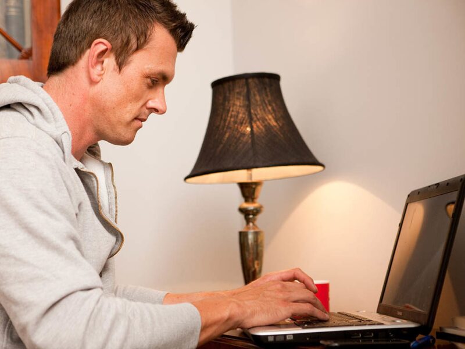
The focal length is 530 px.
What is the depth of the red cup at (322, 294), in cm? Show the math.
Opposite edges: (327, 280), (327, 311)
Actual size ≈ 7.7 cm
Size in pixels = 311 − 280 = 31 px
Depth = focal length × actual size ÷ size in pixels = 530 × 7.7 ÷ 31 = 131.6 cm
